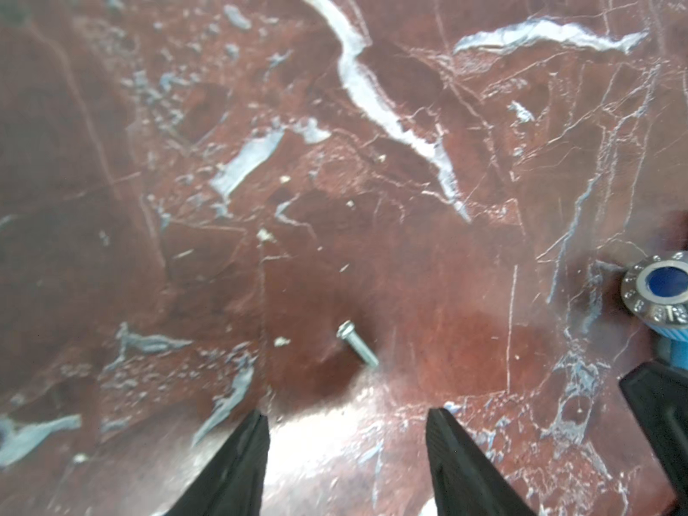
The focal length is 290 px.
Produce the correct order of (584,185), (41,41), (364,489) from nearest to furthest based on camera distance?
(41,41), (364,489), (584,185)

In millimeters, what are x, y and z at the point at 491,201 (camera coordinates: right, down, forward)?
(72, -26, 140)

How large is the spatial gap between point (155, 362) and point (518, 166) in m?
0.179

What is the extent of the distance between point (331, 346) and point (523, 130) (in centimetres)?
13.7

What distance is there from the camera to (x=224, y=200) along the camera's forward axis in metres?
0.109

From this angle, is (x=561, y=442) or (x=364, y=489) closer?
(x=364, y=489)

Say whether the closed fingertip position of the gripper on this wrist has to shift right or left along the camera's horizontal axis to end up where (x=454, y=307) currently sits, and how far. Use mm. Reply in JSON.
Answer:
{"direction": "right", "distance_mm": 51}

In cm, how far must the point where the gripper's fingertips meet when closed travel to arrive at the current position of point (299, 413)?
3.1

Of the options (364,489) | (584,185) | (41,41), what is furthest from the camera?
(584,185)

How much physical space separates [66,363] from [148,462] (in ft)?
0.143

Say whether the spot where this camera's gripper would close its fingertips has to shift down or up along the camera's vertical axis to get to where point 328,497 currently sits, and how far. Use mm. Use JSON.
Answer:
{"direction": "down", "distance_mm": 45}

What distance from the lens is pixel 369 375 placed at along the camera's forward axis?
0.126 meters

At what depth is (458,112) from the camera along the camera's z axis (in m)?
0.134

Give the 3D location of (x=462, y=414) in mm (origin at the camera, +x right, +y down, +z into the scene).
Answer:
(58, 71, 140)

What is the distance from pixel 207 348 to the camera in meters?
0.109

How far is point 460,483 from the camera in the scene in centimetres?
6.9

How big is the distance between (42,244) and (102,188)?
2.5cm

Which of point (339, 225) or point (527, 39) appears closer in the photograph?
point (339, 225)

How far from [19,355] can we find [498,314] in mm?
189

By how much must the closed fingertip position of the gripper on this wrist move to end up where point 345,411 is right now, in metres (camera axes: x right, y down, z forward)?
(0.000, 0.011, 0.028)

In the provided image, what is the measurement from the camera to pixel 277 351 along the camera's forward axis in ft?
0.380

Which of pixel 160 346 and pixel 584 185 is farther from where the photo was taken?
pixel 584 185

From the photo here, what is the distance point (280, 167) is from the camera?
11.4cm

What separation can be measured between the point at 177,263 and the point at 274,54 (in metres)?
0.083

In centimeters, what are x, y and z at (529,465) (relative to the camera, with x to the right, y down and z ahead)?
(9.8, 10.3, 15.1)

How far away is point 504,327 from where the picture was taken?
14.5 cm

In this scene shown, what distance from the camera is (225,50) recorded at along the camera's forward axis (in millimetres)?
108
